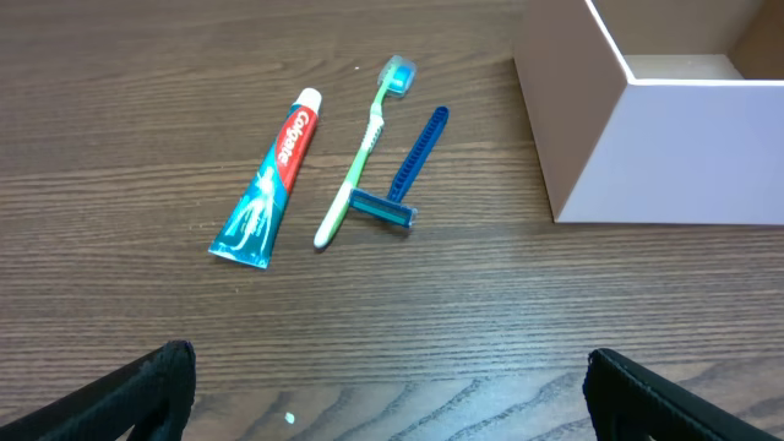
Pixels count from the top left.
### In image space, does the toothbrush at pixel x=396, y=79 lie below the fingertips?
No

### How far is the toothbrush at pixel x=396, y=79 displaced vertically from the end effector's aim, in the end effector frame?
Up by 3.4 cm

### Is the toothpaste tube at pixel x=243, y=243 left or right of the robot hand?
Left

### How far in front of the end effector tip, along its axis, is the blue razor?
15.0 cm

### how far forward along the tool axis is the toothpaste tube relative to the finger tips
13.3 cm

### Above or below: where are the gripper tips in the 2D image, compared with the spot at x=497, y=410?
Above

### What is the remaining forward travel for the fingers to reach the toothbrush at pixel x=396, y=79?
27.4 cm

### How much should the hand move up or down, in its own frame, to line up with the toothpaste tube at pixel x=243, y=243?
Down by 4.2 cm

